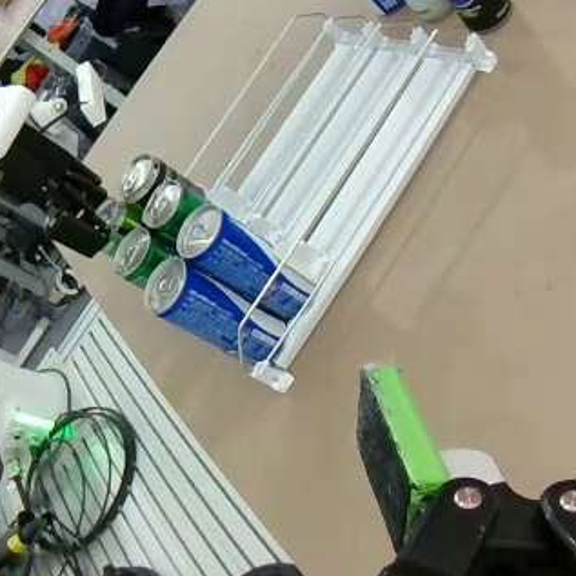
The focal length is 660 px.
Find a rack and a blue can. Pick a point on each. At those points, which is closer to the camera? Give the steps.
Rack: pixel (355, 117), depth ~ 69.4 cm
Blue can: pixel (180, 295), depth ~ 52.8 cm
Compare the depths: 52.8 < 69.4
Answer: blue can
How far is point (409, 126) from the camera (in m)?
0.627
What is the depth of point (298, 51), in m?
0.851
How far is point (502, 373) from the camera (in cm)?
44.4
